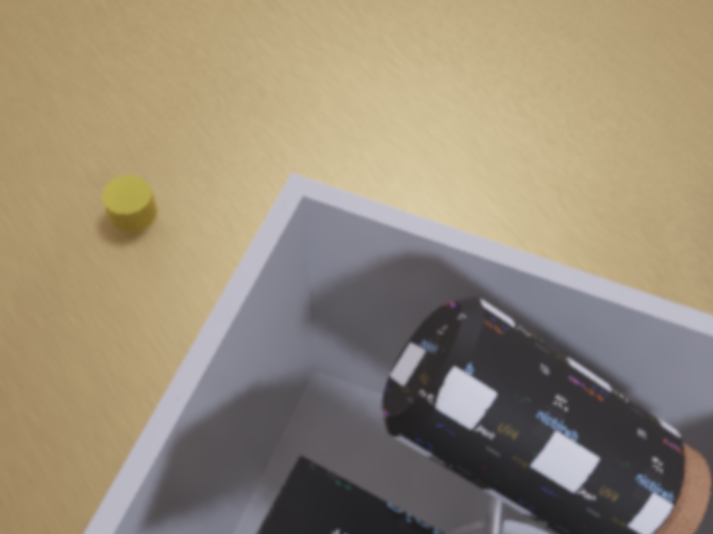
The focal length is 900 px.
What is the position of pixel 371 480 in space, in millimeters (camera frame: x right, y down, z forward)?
(9, 125, 515)

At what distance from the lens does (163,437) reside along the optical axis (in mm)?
351

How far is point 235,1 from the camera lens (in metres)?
0.748

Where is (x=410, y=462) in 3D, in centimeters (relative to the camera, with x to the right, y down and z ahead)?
(3.2, 11.6, 52.2)

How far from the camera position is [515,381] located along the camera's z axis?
1.119 ft

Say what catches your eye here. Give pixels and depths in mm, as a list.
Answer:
- cap [130, 203]: 608 mm
- jar [543, 435]: 343 mm

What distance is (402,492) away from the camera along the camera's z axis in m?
0.511

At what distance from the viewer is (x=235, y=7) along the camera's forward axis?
0.744 meters

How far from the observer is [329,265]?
45.8cm

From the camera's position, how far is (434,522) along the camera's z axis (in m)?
0.500

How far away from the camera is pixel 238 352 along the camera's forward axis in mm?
402
